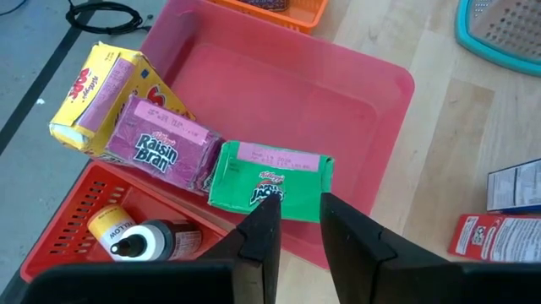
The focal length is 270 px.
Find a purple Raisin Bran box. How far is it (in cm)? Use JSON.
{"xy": [165, 145], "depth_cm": 17.8}
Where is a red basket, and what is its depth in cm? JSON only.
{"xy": [76, 221], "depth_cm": 25.3}
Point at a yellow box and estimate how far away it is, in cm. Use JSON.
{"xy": [94, 95], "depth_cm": 17.9}
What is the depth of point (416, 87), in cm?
30.6
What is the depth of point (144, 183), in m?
0.234
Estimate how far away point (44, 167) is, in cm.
117.4
